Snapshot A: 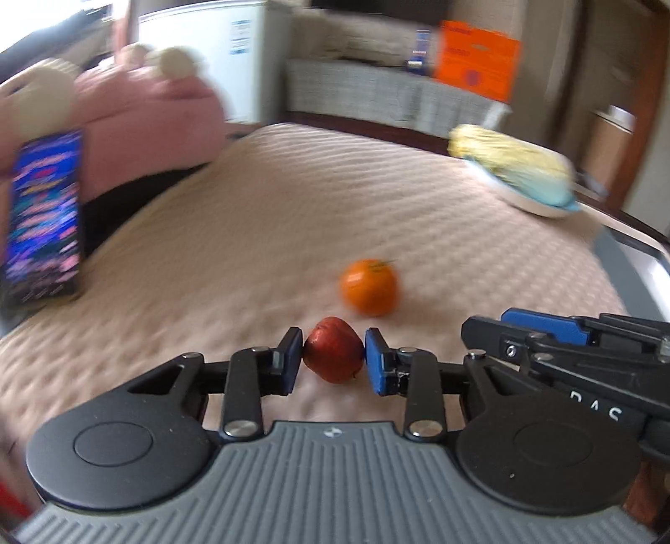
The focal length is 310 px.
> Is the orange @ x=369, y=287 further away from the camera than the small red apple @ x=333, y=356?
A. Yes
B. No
A. Yes
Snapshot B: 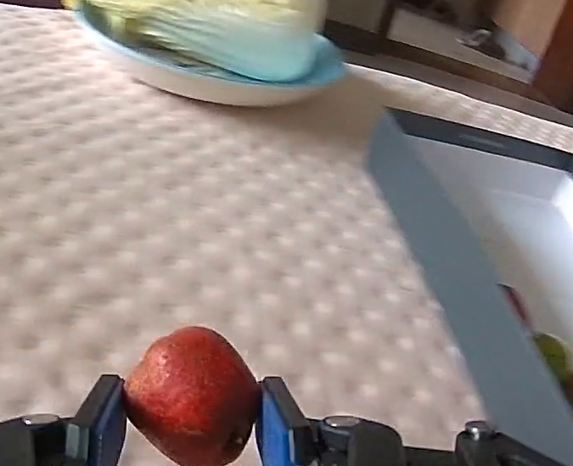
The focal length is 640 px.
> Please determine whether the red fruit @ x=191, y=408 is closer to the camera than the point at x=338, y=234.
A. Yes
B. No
A. Yes
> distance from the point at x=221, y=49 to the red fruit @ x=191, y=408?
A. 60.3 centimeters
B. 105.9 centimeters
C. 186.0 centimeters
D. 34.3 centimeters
D. 34.3 centimeters
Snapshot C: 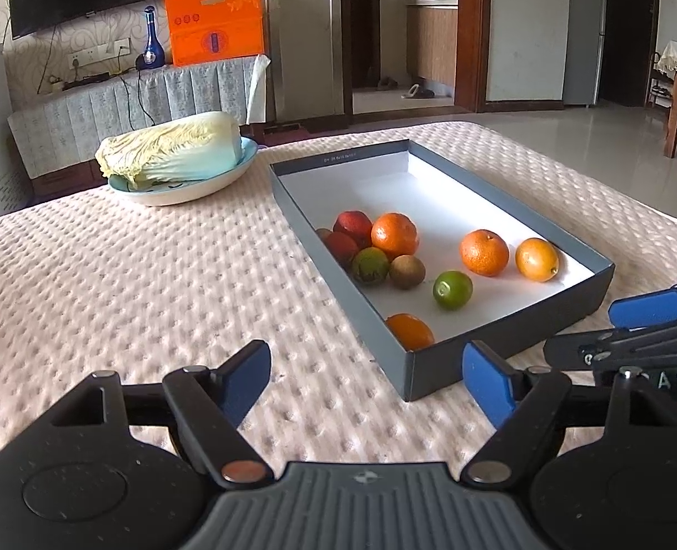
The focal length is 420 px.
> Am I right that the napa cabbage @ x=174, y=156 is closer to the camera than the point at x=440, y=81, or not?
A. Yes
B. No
A. Yes
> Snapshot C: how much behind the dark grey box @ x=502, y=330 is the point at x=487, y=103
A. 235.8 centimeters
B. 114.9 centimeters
A. 235.8 centimeters
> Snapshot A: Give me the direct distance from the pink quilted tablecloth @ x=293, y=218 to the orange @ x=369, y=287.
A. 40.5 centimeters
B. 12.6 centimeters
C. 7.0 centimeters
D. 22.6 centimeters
B. 12.6 centimeters
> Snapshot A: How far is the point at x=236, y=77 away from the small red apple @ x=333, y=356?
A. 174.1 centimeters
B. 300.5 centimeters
A. 174.1 centimeters
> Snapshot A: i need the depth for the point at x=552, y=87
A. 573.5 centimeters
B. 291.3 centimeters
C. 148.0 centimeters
C. 148.0 centimeters
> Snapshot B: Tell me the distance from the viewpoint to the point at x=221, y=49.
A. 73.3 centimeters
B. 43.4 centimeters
B. 43.4 centimeters
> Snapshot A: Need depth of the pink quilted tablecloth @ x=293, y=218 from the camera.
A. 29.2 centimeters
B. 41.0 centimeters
A. 29.2 centimeters
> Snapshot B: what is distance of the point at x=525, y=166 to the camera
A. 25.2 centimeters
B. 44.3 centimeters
B. 44.3 centimeters
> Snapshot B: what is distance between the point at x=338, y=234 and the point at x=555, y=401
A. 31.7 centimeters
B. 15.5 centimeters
B. 15.5 centimeters
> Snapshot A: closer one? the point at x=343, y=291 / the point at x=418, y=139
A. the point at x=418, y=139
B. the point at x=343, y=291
B. the point at x=343, y=291
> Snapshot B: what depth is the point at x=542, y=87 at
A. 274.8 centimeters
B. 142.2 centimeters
A. 274.8 centimeters
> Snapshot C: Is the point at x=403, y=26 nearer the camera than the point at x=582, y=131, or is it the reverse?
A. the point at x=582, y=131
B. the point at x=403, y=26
A. the point at x=582, y=131
